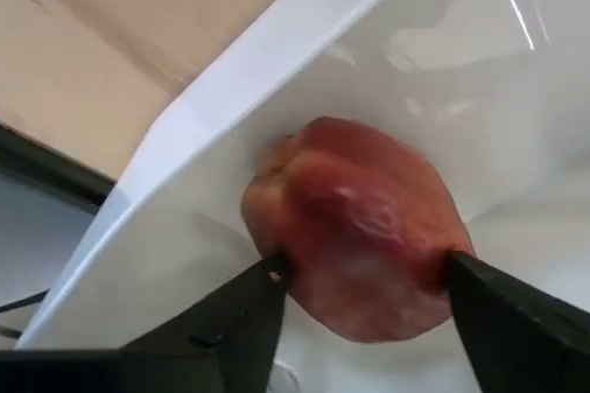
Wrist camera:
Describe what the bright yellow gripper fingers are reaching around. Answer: The gripper fingers are black, not yellow, and they are reaching around a red, apple-like object.
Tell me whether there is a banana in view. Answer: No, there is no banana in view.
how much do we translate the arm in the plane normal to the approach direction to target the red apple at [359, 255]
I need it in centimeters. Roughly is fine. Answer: Left by 1 centimeter, up by 1 centimeter.
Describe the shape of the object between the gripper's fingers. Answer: It is roughly rounded and a bit lumpy, with a narrower, flatter end.
